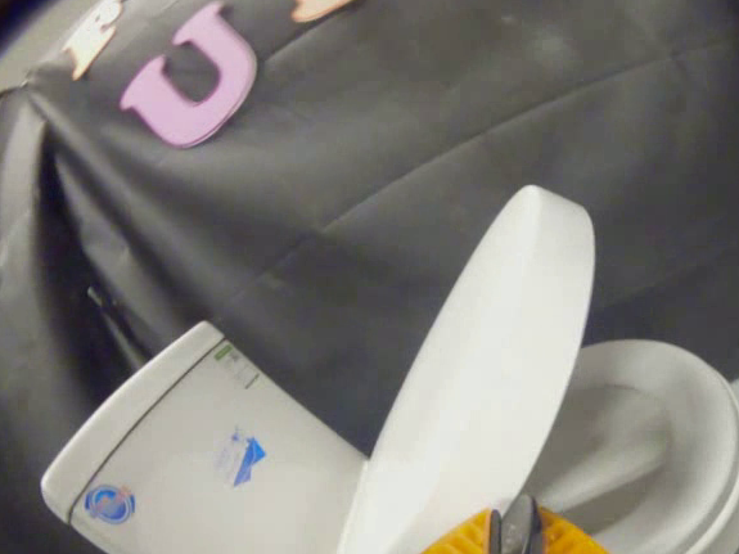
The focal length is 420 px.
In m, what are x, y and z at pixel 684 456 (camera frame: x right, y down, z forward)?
(0.229, 0.151, 0.221)

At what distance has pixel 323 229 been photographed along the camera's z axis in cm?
77.1

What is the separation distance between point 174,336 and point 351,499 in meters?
0.53

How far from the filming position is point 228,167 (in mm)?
781

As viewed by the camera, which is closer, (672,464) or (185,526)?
(672,464)

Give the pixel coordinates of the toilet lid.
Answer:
(483, 390)

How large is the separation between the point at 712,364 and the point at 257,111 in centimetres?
107.3

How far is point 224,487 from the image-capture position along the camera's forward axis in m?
0.39

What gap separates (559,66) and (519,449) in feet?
2.19

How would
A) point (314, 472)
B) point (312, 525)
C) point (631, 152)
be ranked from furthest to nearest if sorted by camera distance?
point (631, 152)
point (314, 472)
point (312, 525)

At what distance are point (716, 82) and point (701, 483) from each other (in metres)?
0.69

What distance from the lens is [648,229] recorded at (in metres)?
0.59

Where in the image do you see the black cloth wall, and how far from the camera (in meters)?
[476, 118], 0.628 meters

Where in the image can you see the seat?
(695, 455)

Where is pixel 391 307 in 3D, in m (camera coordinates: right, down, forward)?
(0.040, 0.066, 0.790)

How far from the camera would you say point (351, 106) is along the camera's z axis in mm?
678

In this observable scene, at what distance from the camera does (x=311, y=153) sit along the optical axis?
0.73 metres

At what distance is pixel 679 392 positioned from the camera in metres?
0.27

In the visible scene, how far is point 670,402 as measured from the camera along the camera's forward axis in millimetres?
268

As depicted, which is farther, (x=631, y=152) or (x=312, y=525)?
(x=631, y=152)

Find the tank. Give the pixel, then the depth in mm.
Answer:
(193, 481), 370 mm
